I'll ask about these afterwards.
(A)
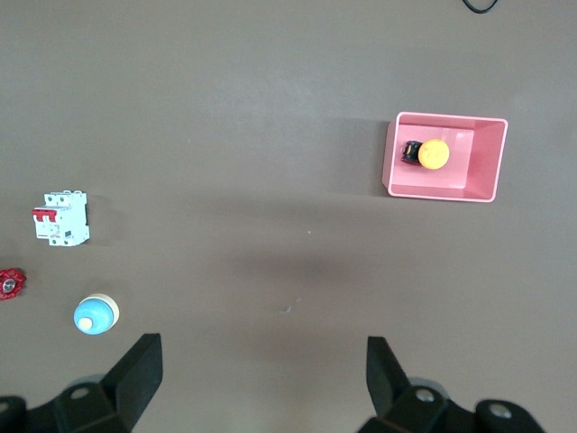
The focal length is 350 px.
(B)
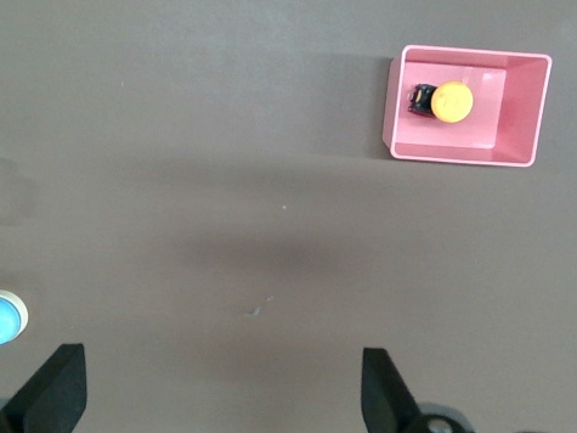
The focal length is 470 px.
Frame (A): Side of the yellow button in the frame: right.
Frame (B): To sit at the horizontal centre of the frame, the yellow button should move left.
